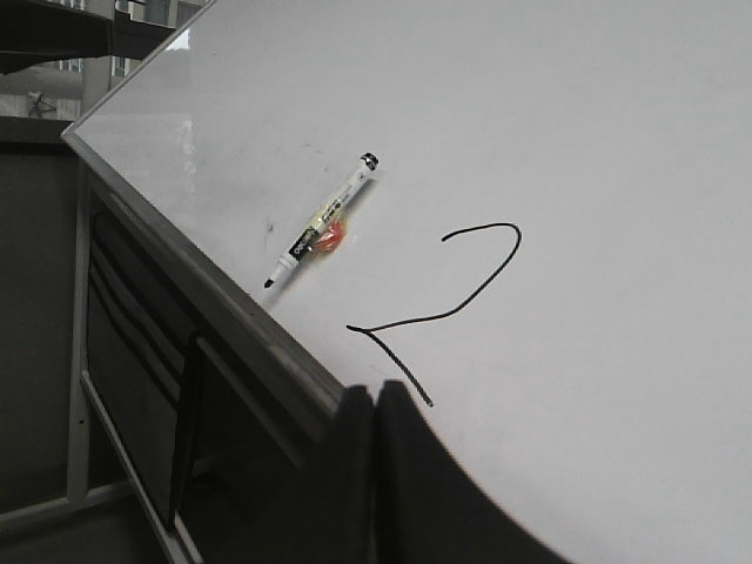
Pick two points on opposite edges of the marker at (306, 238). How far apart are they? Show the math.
Actual size ≈ 13.5 cm
Edge pixels: (267, 287), (374, 156)
Size in pixels = √((374 - 267)² + (287 - 156)²) = 169 px
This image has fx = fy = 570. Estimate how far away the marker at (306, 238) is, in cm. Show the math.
Depth = focal length × actual size / size in pixels = 570 × 13.5 / 169 = 45.5 cm
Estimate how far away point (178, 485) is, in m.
0.705
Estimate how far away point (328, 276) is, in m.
0.440
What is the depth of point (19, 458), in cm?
114.3
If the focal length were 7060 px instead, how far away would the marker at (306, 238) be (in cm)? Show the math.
Depth = focal length × actual size / size in pixels = 7060 × 13.5 / 169 = 564.0 cm
